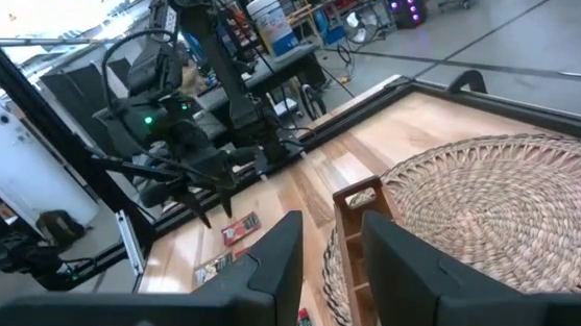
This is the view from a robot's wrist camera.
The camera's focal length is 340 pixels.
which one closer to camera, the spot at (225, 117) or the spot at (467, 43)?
The spot at (225, 117)
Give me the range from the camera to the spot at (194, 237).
Approx. 72.3 cm
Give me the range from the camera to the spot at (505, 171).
Approx. 43.4 cm
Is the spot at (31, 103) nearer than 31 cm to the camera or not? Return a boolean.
False
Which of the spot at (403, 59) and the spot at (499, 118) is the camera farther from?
The spot at (403, 59)
